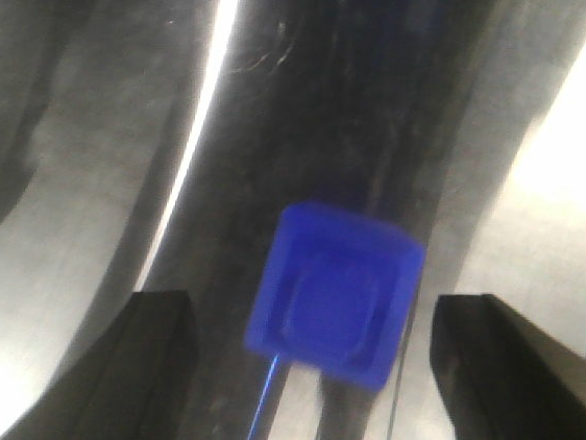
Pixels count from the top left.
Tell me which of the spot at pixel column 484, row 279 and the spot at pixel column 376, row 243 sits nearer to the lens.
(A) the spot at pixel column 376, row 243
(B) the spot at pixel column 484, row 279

(A) the spot at pixel column 376, row 243

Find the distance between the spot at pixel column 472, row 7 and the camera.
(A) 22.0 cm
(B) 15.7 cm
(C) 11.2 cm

(A) 22.0 cm

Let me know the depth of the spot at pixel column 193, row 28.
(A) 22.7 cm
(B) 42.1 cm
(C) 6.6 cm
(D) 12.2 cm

(A) 22.7 cm

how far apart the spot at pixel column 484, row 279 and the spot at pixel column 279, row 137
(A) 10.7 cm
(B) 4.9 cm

(A) 10.7 cm

